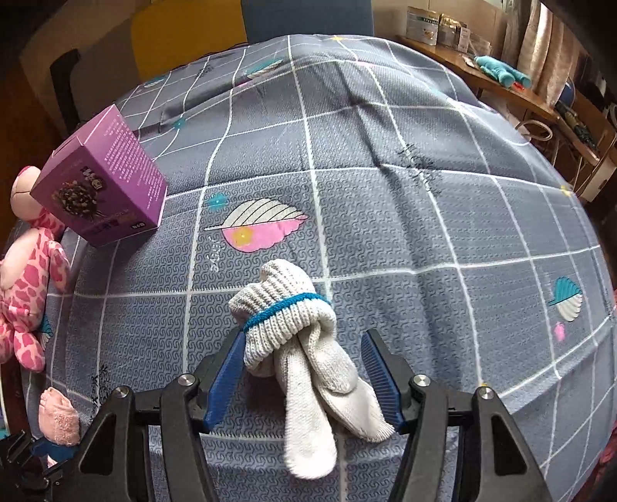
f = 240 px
Guess how far the spot at (354, 108) is from the lens. Roughly is fine.
9 inches
Is the spot at (445, 289) nearer the camera than the spot at (374, 449) is? Yes or no?
No
Find the depth of the spot at (264, 234). Roughly is fine.
7 inches
What's the depth to the spot at (371, 444)? Roughly is fine.
4 inches
I'd like the distance from the camera to the spot at (216, 447). Roughly is fine.
5 inches
If I drew a straight line from the spot at (445, 289) to the spot at (371, 444), how long would it be? Roughly is fine.
5 inches
From this vantage point, how far off is the spot at (262, 349)? Roughly is fine.
4 inches
